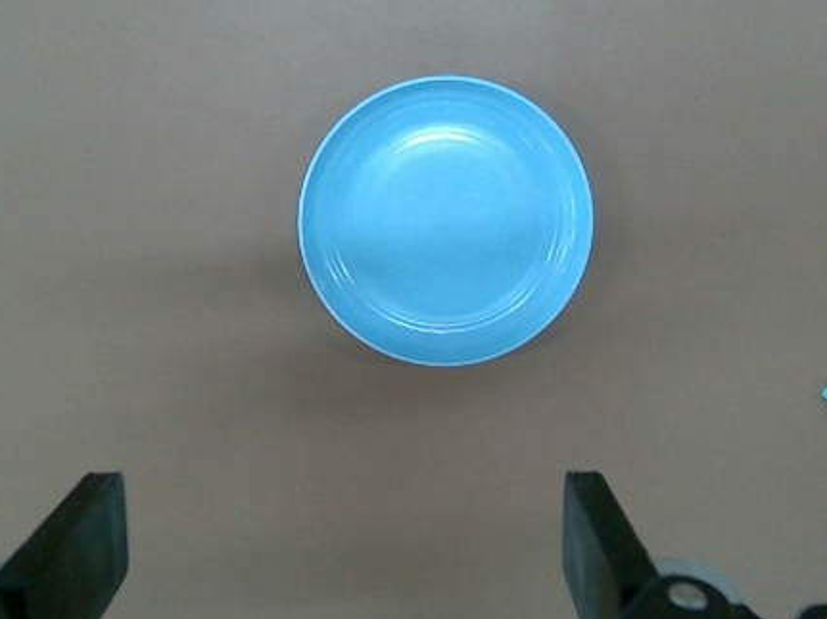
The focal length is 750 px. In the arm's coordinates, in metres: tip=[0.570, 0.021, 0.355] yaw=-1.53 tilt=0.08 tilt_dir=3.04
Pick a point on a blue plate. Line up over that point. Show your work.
Blue plate: pixel (446, 207)
Going straight down, the gripper lands at: (384, 213)
Error right in the image ≈ 0.042 m
Error up in the image ≈ 0.003 m
Image right, in the arm's axes = (cos(yaw), sin(yaw)) = (cos(-1.53), sin(-1.53)) = (0.041, -0.999)
Image up, in the arm's axes = (-sin(yaw), cos(yaw)) = (0.999, 0.041)
Move = error right × image right + error up × image up = 0.042 × (0.041, -0.999) + 0.003 × (0.999, 0.041) = (0.005, -0.042) m
New position = tip + move = (0.570, 0.021) + (0.005, -0.042) = (0.575, -0.021) m
Distance to move = √(0.005² + (-0.042)²) = 0.042 m
Lined up before moving (within 0.02 m)? 0.042 ≥ 0.02, so no
